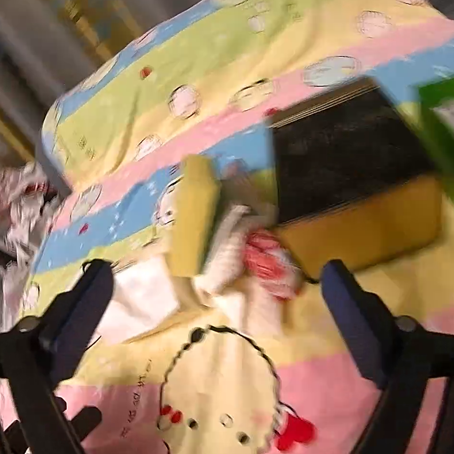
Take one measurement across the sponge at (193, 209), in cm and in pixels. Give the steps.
Physical span: about 10.8 cm
Edges: (178, 276), (205, 157)
Span in pixels = sqrt((205 - 178)^2 + (276 - 157)^2) = 122 px
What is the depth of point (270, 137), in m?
0.261
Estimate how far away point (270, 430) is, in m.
0.162
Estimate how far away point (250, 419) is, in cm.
17.6
